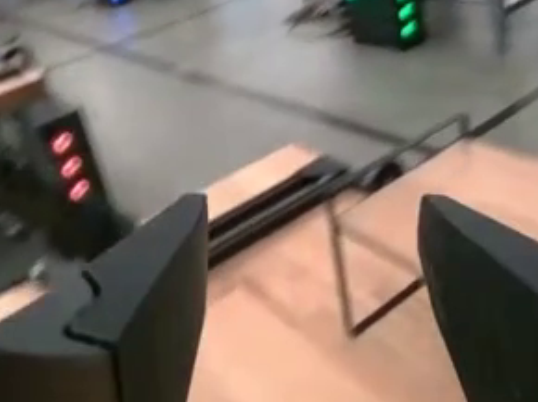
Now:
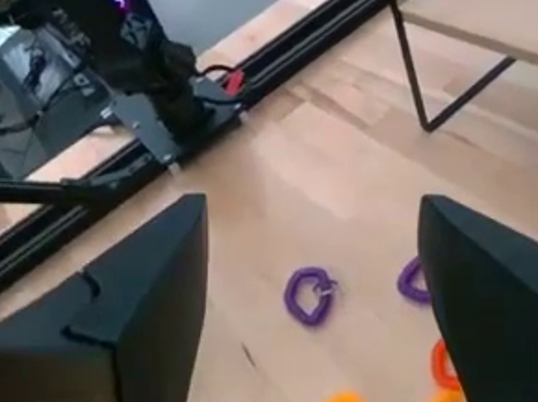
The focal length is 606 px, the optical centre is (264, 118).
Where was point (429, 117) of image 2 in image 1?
[355, 320]
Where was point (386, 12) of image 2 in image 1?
[323, 209]
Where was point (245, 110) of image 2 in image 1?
hidden
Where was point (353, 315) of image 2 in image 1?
out of view
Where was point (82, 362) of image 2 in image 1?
on the gripper
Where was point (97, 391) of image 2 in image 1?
on the gripper
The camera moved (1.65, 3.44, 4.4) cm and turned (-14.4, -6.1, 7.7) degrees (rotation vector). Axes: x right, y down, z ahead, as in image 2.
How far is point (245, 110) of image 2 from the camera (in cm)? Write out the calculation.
Match in image 1: hidden, so can't triangulate
Depth by eye ≈ 76.7 cm
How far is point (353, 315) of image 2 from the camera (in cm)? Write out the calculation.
Match in image 1: out of view, so can't triangulate
Depth by eye ≈ 49.5 cm
